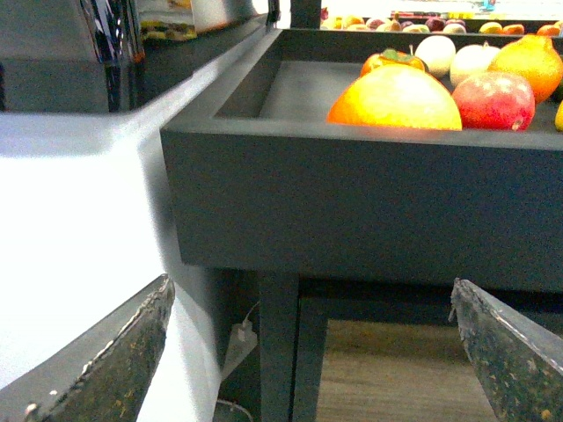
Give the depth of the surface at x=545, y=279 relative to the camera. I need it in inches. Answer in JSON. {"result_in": 8.5}
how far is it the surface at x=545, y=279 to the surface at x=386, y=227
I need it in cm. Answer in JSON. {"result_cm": 10.8}
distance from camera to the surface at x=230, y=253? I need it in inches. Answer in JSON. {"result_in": 8.7}
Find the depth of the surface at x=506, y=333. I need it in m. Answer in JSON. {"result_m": 0.078}
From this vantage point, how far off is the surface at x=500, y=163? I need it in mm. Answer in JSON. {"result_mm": 183}
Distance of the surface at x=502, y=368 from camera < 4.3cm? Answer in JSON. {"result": false}
